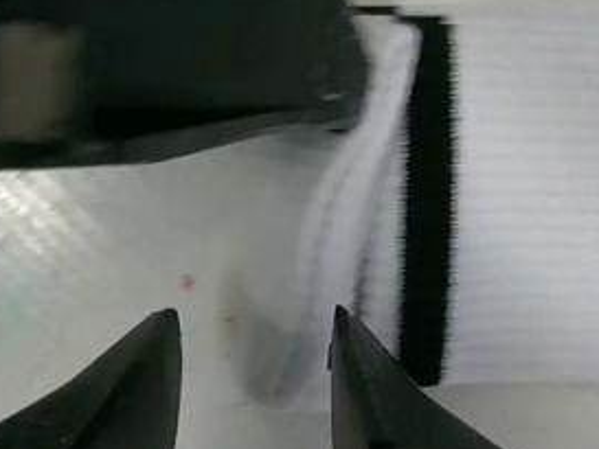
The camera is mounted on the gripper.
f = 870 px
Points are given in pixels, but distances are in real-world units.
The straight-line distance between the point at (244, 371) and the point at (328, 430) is 21 millimetres.
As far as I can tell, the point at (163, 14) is 105 millimetres from the camera.
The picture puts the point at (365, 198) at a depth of 171 millimetres.
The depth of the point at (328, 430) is 179 millimetres.
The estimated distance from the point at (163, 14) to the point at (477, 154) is 86 millimetres.
